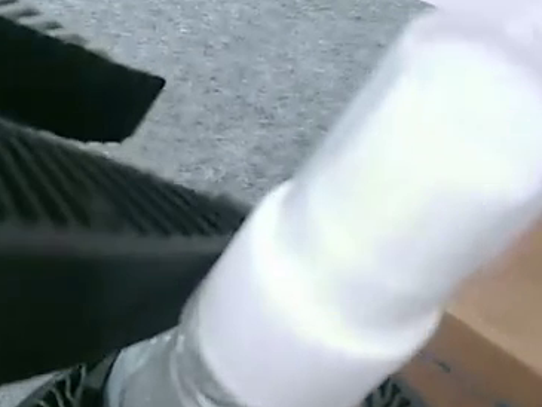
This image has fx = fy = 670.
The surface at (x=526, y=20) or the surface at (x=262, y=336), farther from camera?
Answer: The surface at (x=526, y=20)
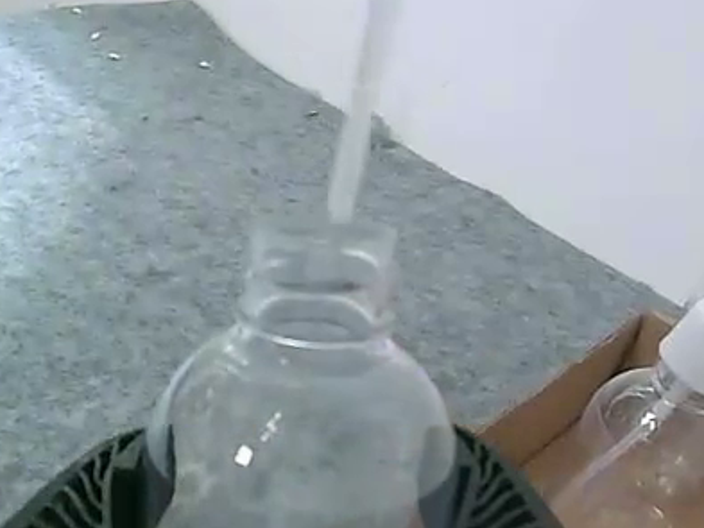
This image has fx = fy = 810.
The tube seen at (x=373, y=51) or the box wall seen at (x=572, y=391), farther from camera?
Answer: The tube
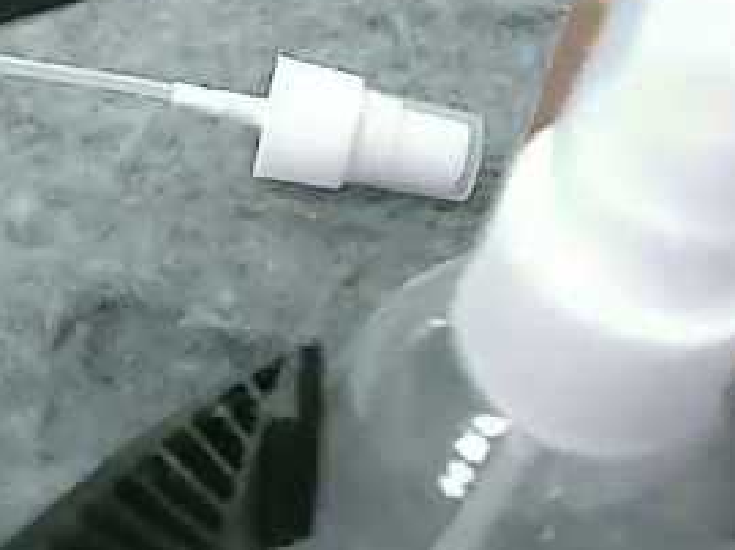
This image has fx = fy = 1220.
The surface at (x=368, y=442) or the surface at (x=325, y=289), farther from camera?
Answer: The surface at (x=325, y=289)
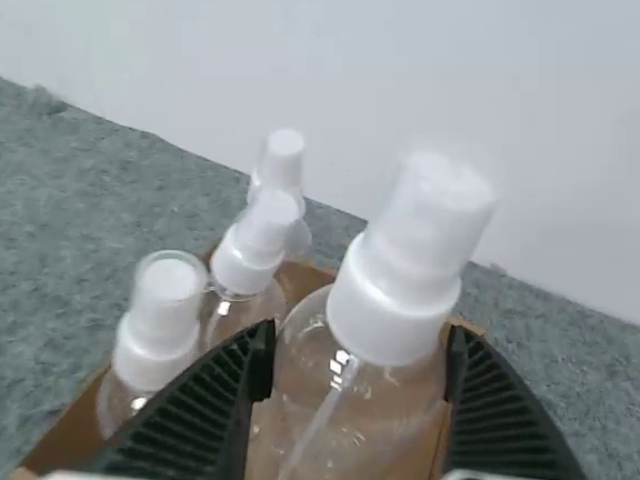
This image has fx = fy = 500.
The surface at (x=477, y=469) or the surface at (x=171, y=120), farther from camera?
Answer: The surface at (x=171, y=120)
